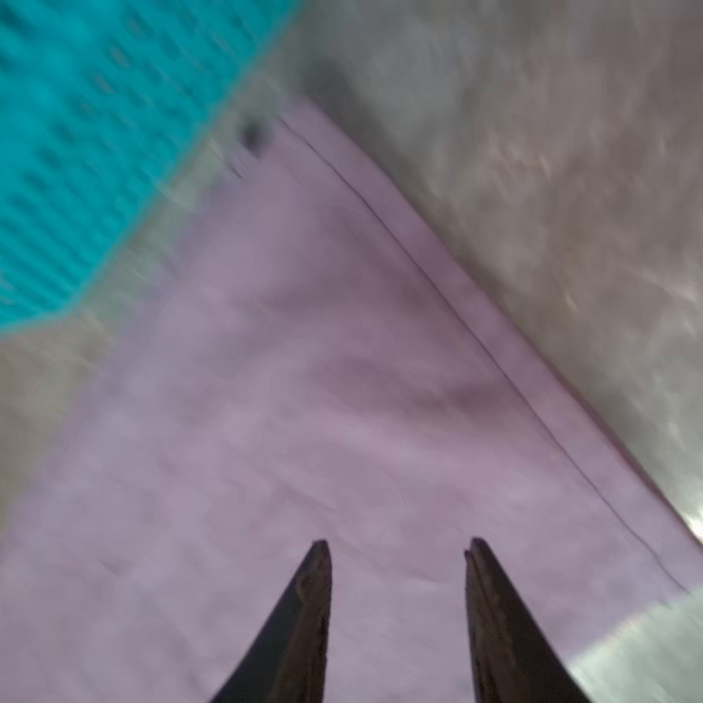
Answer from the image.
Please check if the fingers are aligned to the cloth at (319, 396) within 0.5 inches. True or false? false
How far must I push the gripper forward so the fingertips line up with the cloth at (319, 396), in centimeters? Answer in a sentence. The axial distance from the jaws to the cloth at (319, 396) is 8.6 centimeters.
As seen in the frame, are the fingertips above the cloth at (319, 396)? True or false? False.
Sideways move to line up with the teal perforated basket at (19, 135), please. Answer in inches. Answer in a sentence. The side offset from the fingertips to the teal perforated basket at (19, 135) works out to 4.4 inches left.
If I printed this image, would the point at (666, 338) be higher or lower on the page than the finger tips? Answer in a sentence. In the image, the point at (666, 338) appears higher than the finger tips.
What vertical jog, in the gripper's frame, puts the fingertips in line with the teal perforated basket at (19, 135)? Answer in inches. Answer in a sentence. The up/down move of the end effector in its own frame that lines it up with the teal perforated basket at (19, 135) is 3.4 inches up.
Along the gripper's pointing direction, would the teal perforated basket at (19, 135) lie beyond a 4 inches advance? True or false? false
